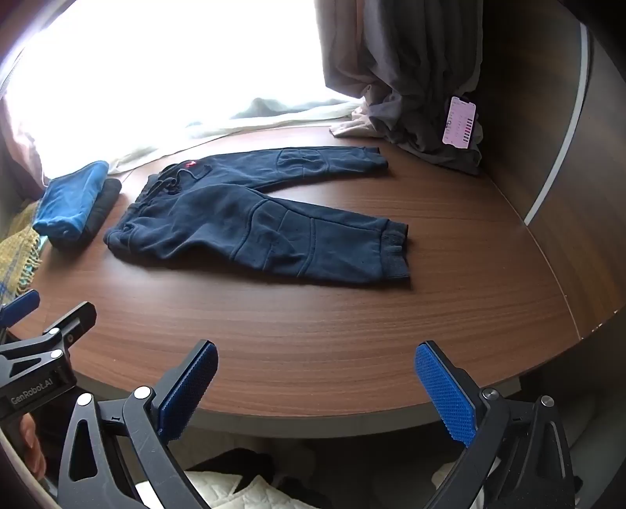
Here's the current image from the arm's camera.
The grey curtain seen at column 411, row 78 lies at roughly 34.7 cm from the camera.
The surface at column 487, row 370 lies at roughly 19.5 cm from the camera.
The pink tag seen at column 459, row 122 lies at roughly 42.8 cm from the camera.
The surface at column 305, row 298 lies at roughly 26.1 cm from the camera.
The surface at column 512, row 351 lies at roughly 20.2 cm from the camera.
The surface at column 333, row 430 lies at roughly 18.8 cm from the camera.
